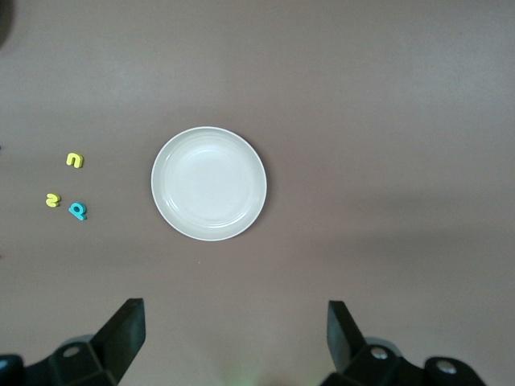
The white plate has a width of 19.8 centimetres.
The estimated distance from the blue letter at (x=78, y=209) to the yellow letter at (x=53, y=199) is 4.5 centimetres.
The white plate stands 1.9 centimetres high.
